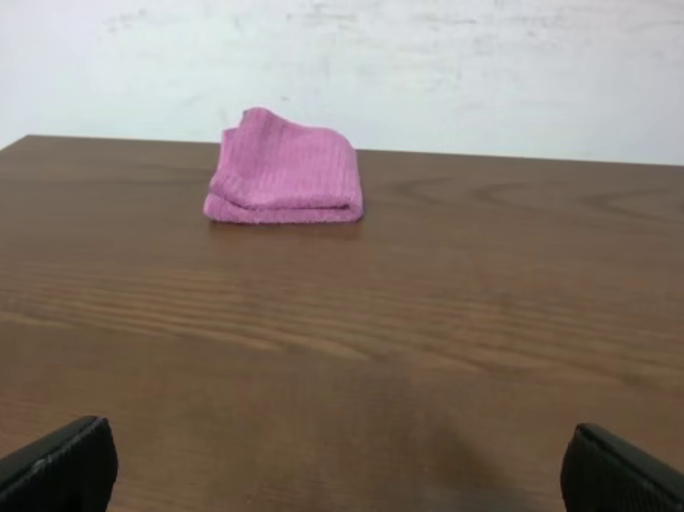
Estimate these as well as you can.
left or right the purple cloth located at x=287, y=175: left
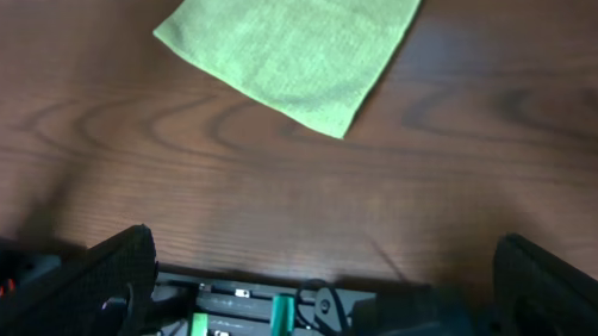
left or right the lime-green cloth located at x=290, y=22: left
